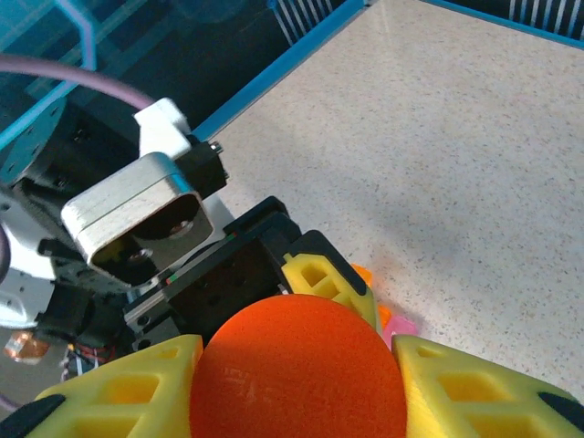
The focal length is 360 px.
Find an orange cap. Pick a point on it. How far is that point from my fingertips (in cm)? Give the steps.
Where the fingertips would meet: at (298, 355), depth ~ 9.3 cm
Orange cap: at (295, 367), depth ~ 7.6 cm
Forward = object depth - fingertip depth = 7.6 - 9.3 = -1.7 cm
Right of the fingertips ~ -0.1 cm
Down from the fingertips ~ -0.4 cm
Distance = sqrt(forward**2 + right**2 + down**2) = sqrt((-1.7)**2 + (-0.1)**2 + (-0.4)**2) = 1.7 cm
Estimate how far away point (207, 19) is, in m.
0.645
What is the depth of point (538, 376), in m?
0.323
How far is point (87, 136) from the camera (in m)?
0.190
